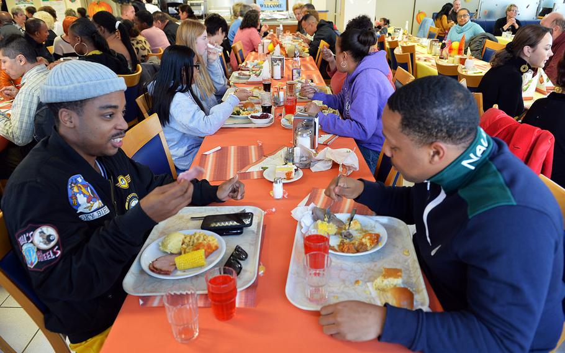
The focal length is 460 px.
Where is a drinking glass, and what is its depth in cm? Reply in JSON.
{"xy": [182, 313], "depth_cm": 109.4}
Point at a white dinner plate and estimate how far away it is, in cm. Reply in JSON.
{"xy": [179, 273], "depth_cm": 126.1}
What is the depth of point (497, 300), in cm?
99.3
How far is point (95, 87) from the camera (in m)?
1.341
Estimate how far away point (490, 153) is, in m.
1.121
